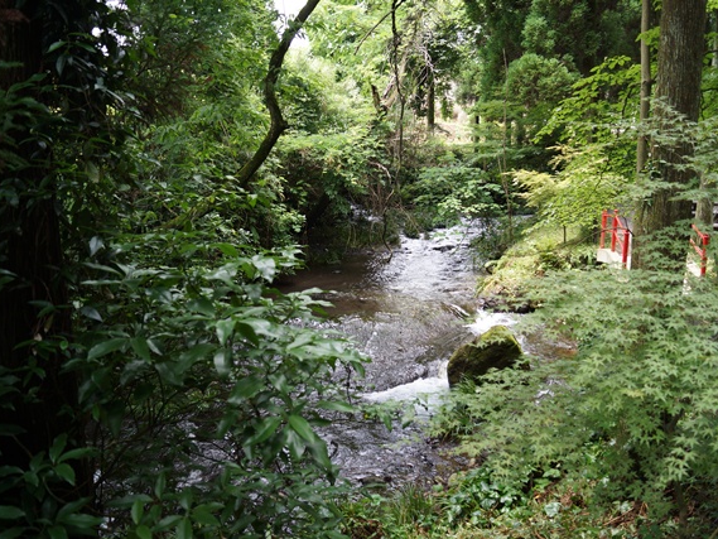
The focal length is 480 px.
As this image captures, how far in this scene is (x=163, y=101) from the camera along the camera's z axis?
2401 millimetres

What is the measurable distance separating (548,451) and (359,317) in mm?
6247

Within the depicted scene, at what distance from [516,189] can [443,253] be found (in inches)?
119

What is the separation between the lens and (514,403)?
3.20 metres

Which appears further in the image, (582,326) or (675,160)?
(675,160)

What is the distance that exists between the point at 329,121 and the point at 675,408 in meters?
11.5

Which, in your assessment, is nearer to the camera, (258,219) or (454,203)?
(258,219)

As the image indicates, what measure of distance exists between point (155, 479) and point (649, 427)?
2.21 m

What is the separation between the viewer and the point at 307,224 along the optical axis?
45.6ft

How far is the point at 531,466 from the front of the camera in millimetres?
4020

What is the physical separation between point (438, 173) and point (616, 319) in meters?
10.6

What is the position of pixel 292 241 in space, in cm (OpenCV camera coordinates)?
(-160, -67, 1167)

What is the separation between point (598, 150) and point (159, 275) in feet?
17.3

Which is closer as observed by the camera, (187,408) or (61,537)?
(61,537)

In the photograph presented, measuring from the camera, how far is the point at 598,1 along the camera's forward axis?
39.7 ft

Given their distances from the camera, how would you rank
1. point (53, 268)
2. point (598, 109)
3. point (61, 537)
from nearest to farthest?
point (61, 537)
point (53, 268)
point (598, 109)

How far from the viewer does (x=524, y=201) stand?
1572 centimetres

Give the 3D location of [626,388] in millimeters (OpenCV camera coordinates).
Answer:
(1333, 591, 2378)

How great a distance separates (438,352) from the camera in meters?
7.58

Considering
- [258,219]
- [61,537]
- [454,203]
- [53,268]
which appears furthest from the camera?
[454,203]

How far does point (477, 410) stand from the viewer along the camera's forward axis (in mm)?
3287

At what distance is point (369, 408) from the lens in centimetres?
231

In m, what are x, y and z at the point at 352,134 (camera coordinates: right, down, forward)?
(-0.14, -3.10, 11.15)
